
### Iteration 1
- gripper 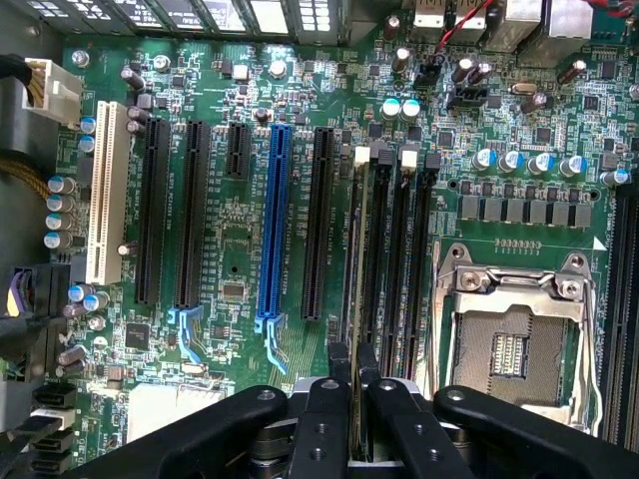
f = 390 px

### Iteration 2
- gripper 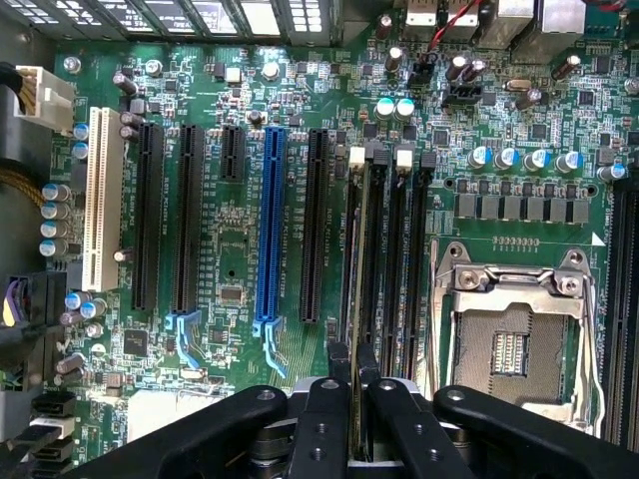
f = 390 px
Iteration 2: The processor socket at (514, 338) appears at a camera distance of 183 millimeters.
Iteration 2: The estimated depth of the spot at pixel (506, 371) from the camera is 183 millimeters.
